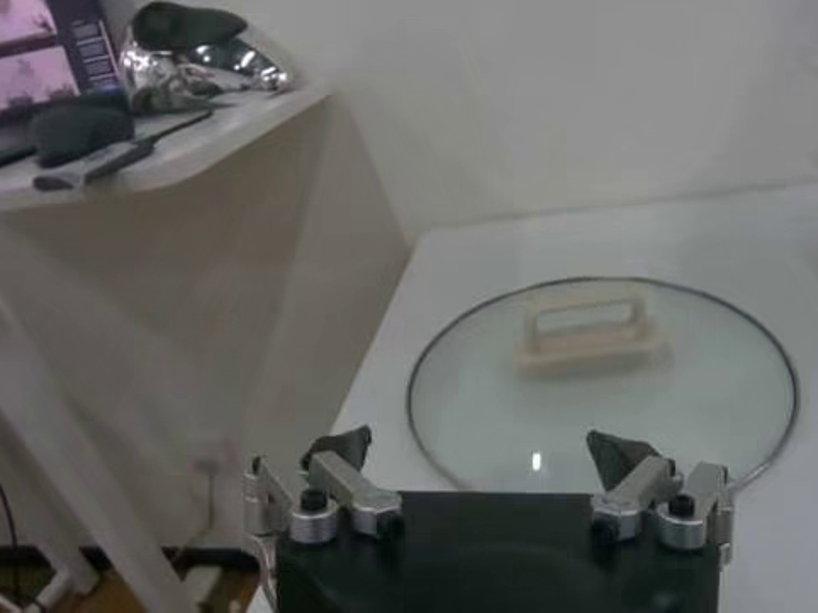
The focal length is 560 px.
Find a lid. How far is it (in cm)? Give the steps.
Location: (630, 357)
Edges: (409, 385), (796, 385)
Apparent size = 796 - 409 = 387 px
True size ≈ 27.7 cm
Depth = focal length * true size / apparent size = 560 * 27.7 / 387 = 40.1 cm
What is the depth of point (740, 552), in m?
0.287
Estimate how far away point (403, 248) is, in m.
0.755
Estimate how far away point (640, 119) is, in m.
0.629
